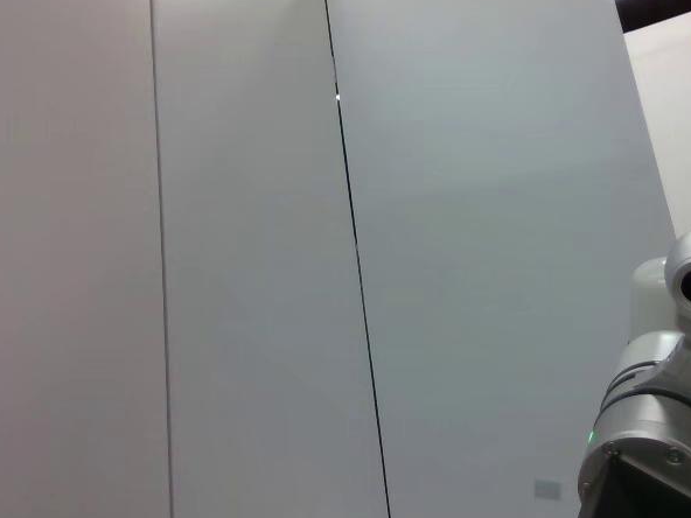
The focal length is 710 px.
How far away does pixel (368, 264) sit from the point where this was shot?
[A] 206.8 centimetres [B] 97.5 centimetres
B
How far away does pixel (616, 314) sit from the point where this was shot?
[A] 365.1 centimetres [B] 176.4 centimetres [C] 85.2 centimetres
C
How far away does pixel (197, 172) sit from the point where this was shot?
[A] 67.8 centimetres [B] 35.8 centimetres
A
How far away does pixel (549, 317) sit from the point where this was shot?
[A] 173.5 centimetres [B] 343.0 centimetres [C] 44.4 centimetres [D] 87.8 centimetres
D
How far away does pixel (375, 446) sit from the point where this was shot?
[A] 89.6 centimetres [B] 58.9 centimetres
A
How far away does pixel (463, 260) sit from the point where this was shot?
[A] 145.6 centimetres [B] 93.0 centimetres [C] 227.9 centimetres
B
